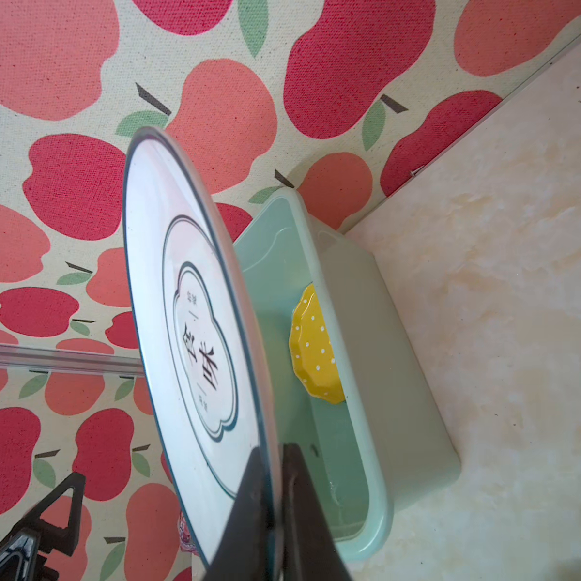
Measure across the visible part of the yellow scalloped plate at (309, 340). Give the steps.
Actual size ~ 15.9 cm
Edges: (297, 305), (324, 399)
Size in the image = sqrt((324 - 297)**2 + (399 - 305)**2) = 98 px
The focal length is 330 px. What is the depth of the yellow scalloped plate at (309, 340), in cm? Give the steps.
Distance from the camera = focal length * actual size / size in the image = 330 * 15.9 / 98 = 53.5 cm
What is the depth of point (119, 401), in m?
0.850
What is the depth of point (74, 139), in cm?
40.7
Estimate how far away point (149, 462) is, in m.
0.822
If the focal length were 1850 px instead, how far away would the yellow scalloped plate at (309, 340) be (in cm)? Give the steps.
Distance from the camera = focal length * actual size / size in the image = 1850 * 15.9 / 98 = 300.2 cm
